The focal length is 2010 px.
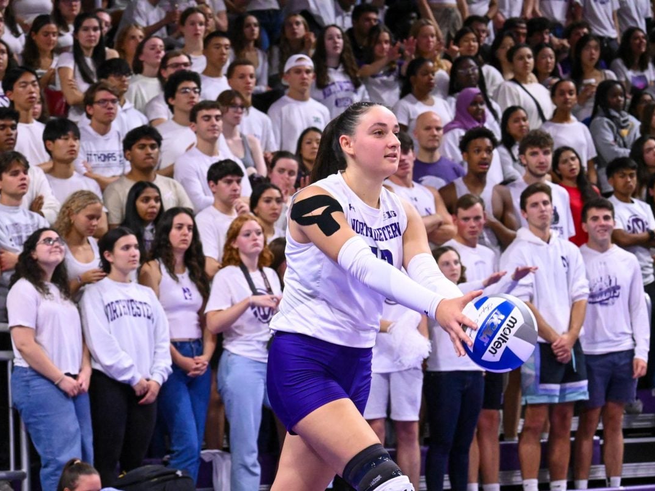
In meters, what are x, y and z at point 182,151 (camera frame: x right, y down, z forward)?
(-1.22, -0.79, 16.89)

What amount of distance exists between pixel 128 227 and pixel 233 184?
1.03 meters

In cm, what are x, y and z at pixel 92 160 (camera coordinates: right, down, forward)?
(-189, -69, 1622)

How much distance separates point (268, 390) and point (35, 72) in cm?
1047

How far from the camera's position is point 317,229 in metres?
7.34

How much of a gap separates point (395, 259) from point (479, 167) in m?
9.96

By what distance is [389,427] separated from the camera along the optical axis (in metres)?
15.0

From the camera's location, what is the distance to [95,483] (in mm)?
11442

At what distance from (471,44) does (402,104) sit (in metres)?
3.30

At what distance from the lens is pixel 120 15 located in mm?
21965

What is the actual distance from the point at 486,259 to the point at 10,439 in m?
4.66

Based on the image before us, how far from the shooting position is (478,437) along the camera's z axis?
1492cm

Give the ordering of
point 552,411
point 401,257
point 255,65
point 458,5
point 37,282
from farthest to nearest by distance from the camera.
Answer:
point 458,5, point 255,65, point 552,411, point 37,282, point 401,257

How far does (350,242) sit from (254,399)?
6.59 metres

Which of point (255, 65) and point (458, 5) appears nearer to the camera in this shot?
point (255, 65)

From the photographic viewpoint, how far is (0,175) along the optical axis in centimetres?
1370

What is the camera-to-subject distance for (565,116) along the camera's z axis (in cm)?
2103

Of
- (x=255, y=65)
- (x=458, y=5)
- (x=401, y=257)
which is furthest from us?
(x=458, y=5)

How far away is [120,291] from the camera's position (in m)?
13.3

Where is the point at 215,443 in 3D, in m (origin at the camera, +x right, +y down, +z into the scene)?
(-0.80, 1.41, 14.33)

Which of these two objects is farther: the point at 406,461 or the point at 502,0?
the point at 502,0

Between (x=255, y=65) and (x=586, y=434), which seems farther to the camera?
(x=255, y=65)

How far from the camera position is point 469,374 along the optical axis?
46.7 feet
